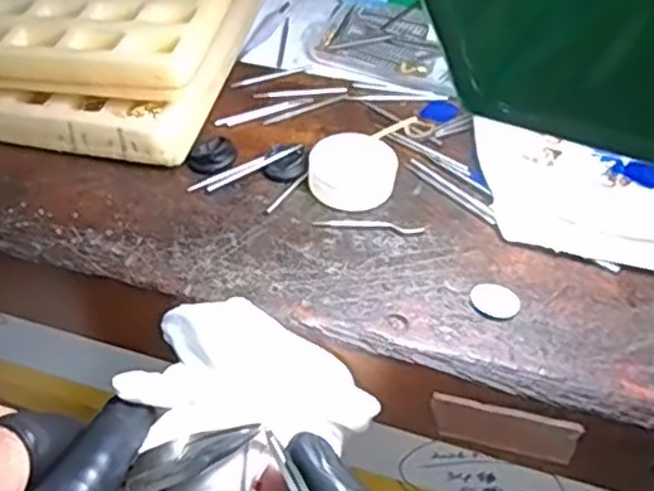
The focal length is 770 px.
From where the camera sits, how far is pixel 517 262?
0.923ft

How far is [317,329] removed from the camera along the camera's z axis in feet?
0.83

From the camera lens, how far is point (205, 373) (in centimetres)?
24.5

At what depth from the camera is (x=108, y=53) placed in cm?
29.1

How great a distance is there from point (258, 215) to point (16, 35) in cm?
12.7

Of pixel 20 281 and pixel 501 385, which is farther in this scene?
pixel 20 281

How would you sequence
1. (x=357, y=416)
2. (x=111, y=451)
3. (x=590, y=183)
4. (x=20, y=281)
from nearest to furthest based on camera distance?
(x=111, y=451), (x=357, y=416), (x=20, y=281), (x=590, y=183)

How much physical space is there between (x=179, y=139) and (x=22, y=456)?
0.15m

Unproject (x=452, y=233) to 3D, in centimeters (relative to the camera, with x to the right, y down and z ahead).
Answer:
(4.4, -0.4, 29.0)

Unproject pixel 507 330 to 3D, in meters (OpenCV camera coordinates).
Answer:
(0.056, 0.027, 0.259)

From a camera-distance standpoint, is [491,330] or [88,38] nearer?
[491,330]

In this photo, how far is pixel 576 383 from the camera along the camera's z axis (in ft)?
0.82

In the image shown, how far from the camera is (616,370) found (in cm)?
25.2

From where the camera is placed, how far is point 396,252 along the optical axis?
280 mm

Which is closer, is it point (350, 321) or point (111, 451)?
point (111, 451)

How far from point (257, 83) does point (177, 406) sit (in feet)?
0.55

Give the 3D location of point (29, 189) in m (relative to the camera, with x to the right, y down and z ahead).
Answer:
(-0.118, -0.022, 0.291)

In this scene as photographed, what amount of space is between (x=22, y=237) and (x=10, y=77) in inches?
2.75

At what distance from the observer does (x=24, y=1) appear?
32.1 centimetres

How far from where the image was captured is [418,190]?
305 mm

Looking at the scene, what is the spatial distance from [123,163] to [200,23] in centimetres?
6.6

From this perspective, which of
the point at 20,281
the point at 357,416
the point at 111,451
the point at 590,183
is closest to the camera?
the point at 111,451

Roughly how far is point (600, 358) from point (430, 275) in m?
0.06
